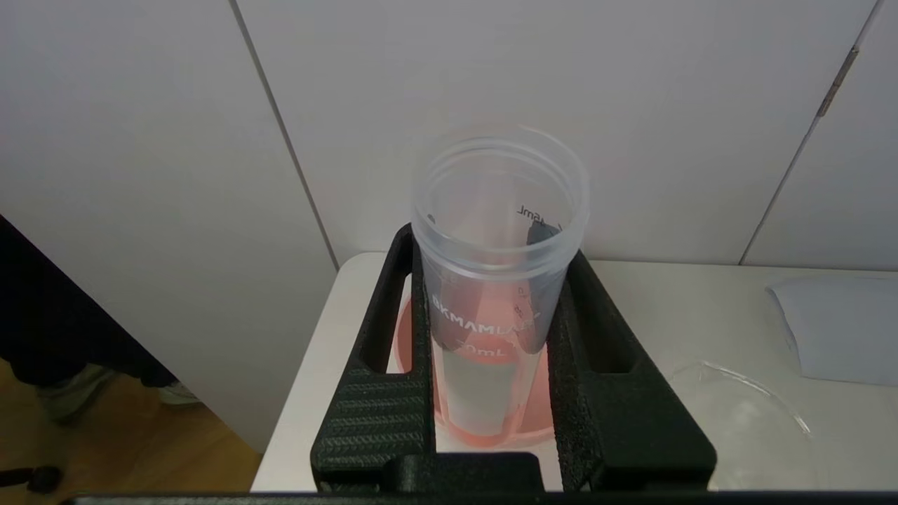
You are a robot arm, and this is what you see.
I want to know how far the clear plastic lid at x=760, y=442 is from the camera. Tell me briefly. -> Close to 12.2 in.
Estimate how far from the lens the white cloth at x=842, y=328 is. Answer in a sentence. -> The camera is 13.9 in from the white cloth at x=842, y=328.
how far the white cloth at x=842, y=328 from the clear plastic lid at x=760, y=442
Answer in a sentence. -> It's about 5.0 in.
